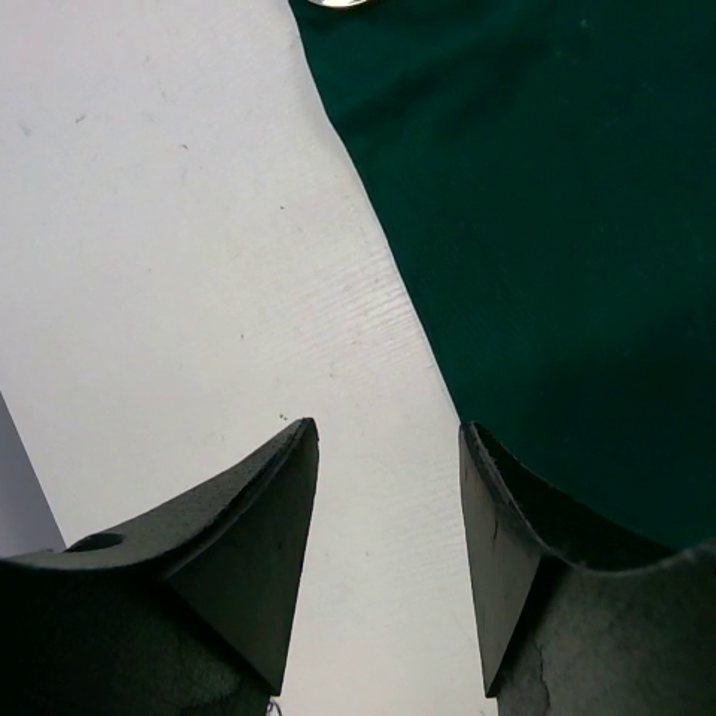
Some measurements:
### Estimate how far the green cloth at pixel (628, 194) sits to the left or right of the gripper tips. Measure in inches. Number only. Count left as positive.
-4.1

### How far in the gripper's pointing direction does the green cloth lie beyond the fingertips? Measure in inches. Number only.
5.9

